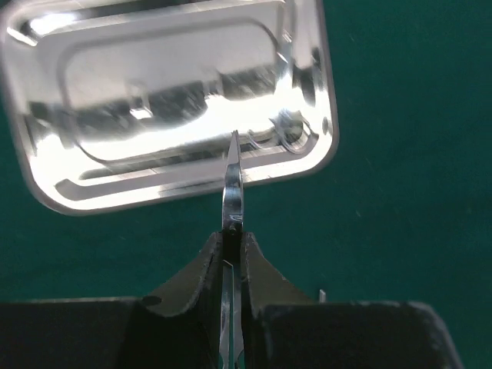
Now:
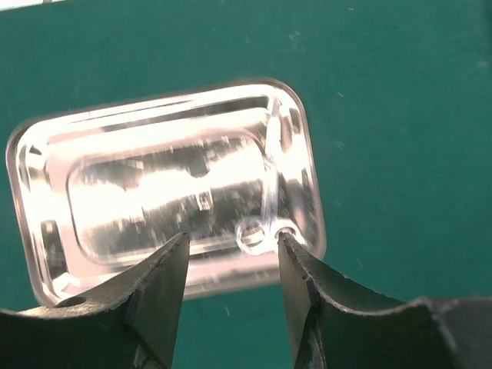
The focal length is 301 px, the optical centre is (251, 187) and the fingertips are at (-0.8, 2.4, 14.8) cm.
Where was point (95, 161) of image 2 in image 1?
[91, 47]
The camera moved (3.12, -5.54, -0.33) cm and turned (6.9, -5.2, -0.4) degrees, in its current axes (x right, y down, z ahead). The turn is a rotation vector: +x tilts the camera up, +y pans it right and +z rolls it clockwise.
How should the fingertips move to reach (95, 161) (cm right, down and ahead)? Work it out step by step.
In image 1: (91, 47)
Lens distortion: small
Without the rotation = (91, 47) rotated by (-6.9, 5.2, 0.4) degrees = (132, 93)
Parallax in y = 93 - 161 = -68 px
Pixels from centre = 93 - 187 = -94 px
Depth = (focal length · move down - pixels from centre · move ahead) / parallax = (301 · (-5.54) - (-94) · (-0.33)) / (-68) = (-1667.54 - 31.02) / (-68) = -1698.56 / (-68) = 25.0 cm
Right of the camera = (x - centre x) · depth / focal length = (95 - 251) · 25.0 / 301 = -13.0 cm
Down from the camera = (y - centre y) · depth / focal length = (161 - 187) · 25.0 / 301 = -2.2 cm
Offset = (right, down, depth) - fingertips = (-13.0, -2.2, 25.0) - (-0.8, 2.4, 14.8) = (-12.2, -4.6, 10.2) cm
Would closing now pinch that exact spot? no
